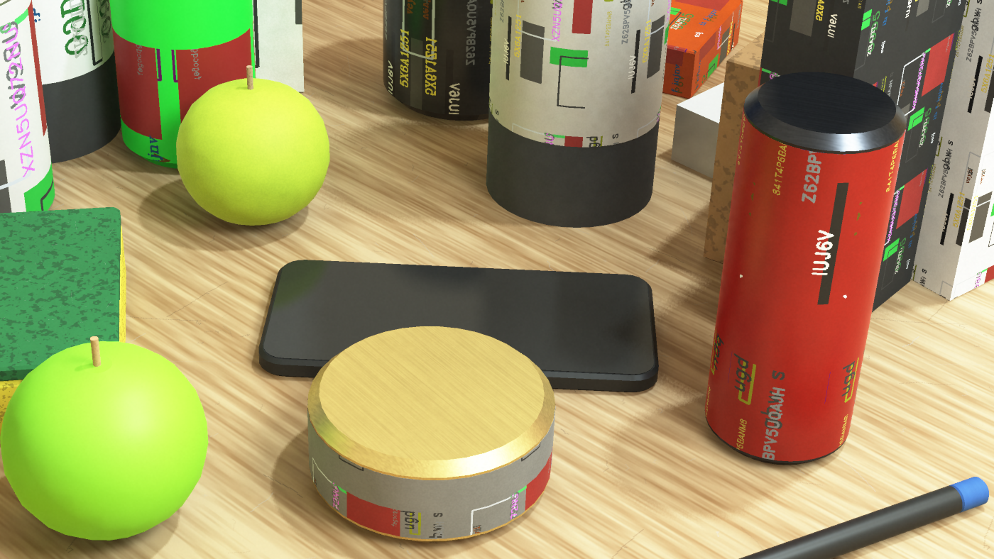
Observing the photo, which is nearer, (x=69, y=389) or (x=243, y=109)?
(x=69, y=389)

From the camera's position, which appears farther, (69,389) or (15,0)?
(15,0)

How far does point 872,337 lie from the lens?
26.81 inches

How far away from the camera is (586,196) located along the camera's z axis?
2.416 feet

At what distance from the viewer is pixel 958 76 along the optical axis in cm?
66.4

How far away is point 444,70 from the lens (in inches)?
31.71

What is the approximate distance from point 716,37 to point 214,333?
33.4 centimetres

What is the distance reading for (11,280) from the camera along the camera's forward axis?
63.4 centimetres

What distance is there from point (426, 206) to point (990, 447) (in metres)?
0.267

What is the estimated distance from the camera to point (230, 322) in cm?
67.3

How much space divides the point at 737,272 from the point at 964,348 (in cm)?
14.6

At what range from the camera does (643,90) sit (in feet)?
2.365

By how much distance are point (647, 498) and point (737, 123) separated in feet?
0.573

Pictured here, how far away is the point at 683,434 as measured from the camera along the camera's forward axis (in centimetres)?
62.3

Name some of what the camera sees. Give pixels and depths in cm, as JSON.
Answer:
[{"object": "can", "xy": [801, 264], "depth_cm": 56.0}]

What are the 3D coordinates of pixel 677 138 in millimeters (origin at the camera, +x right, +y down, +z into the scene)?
(84, -66, 793)

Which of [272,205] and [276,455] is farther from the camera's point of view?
[272,205]

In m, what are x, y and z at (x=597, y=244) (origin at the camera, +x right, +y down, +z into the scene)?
(0.043, -0.015, 0.733)
